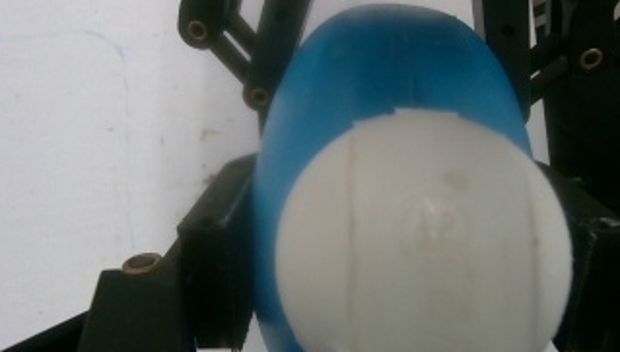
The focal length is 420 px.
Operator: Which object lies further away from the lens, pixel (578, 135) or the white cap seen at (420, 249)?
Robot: Pixel (578, 135)
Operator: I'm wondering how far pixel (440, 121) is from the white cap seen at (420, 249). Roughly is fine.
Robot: 22 mm
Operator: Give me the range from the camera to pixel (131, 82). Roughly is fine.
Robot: 319 mm
